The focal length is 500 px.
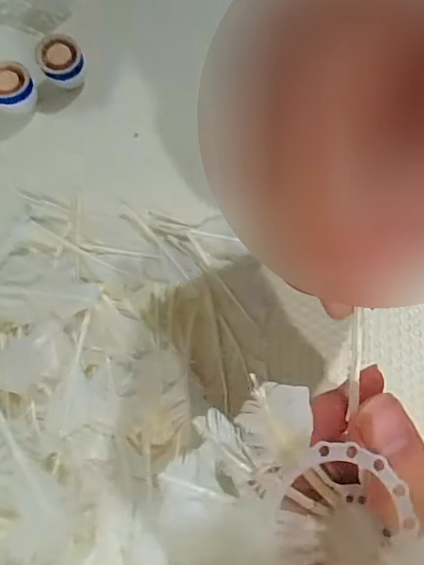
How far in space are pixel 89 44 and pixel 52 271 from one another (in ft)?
0.569

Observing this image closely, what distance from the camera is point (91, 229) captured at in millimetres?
301

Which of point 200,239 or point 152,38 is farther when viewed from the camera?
point 152,38

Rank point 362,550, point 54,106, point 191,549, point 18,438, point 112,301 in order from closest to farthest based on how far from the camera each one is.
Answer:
1. point 362,550
2. point 191,549
3. point 18,438
4. point 112,301
5. point 54,106

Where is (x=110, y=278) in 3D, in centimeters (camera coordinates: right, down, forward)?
(-5.3, -0.1, 28.5)

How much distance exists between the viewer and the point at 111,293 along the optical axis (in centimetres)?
28.3

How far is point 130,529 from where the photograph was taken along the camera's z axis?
0.225 metres

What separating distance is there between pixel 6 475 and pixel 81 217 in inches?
5.61

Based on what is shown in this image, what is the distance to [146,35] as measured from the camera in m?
0.366

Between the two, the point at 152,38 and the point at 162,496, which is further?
the point at 152,38

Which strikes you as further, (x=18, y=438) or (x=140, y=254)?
(x=140, y=254)

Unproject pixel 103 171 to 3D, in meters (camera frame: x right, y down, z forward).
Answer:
(-0.062, -0.065, 0.318)

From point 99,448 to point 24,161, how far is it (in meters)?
0.182

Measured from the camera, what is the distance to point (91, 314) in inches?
10.71

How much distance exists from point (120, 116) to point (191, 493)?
0.231m

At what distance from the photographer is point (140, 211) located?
0.303 metres

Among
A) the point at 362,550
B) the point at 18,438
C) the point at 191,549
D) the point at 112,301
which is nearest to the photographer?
the point at 362,550

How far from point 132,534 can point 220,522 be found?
39mm

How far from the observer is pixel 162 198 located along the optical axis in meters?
0.304

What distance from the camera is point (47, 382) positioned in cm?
25.8

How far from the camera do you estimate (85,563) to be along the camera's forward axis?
22.4 cm

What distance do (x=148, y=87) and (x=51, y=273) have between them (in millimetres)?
143

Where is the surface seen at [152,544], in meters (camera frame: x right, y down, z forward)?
(-0.026, 0.118, 0.223)
